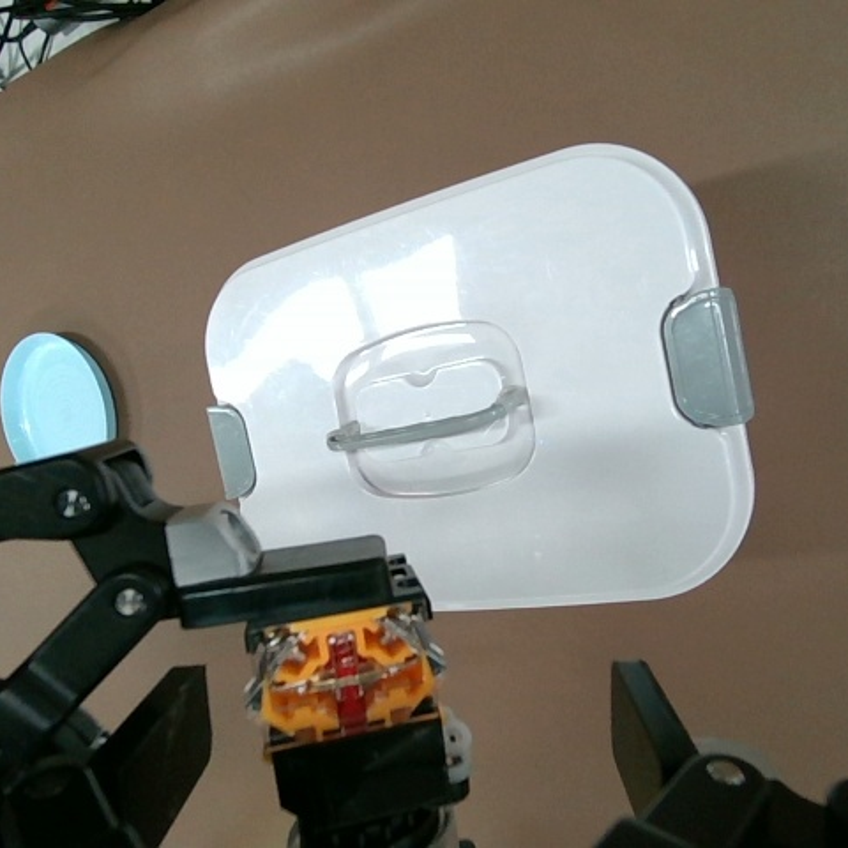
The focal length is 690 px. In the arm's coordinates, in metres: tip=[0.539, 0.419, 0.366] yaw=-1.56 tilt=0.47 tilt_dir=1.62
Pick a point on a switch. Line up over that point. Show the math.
Switch: at (340, 682)
Going straight down, the gripper lands at: (409, 675)
Offset right in the image ≈ -0.012 m
Offset up in the image ≈ 0.002 m
Image right, in the arm's axes = (cos(yaw), sin(yaw)) = (cos(-1.56), sin(-1.56)) = (0.011, -1.000)
Image up, in the arm's axes = (-sin(yaw), cos(yaw)) = (1.000, 0.011)
Move = offset right × image right + offset up × image up = -0.012 × (0.011, -1.000) + 0.002 × (1.000, 0.011) = (0.002, 0.012) m
Goal = tip + move = (0.539, 0.419) + (0.002, 0.012) = (0.541, 0.431) m
Distance to move = √(0.002² + 0.012²) = 0.012 m
Lined up to begin with (within 0.02 m)? 0.012 < 0.02, so yes
